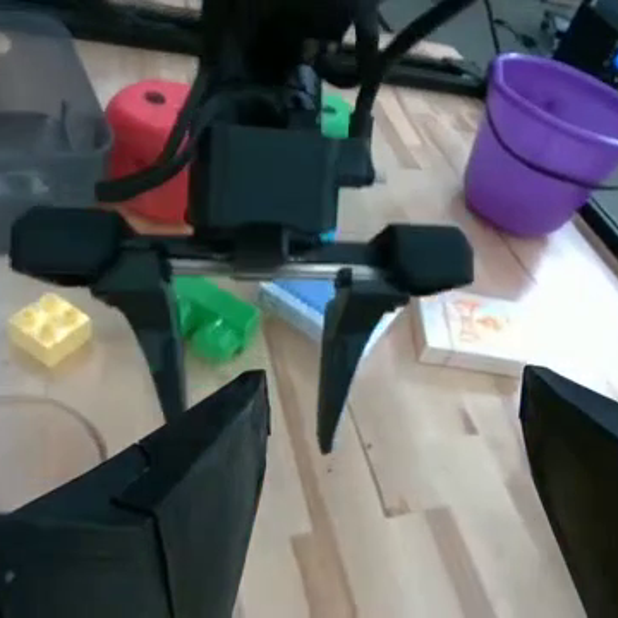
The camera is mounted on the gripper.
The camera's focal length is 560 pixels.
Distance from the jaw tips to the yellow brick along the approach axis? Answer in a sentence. For the fingertips to be even with the yellow brick, the arm must advance 19.9 centimeters.
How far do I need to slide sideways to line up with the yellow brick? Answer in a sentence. To be in line with the yellow brick, the fingertips should slide 18.5 centimeters left.
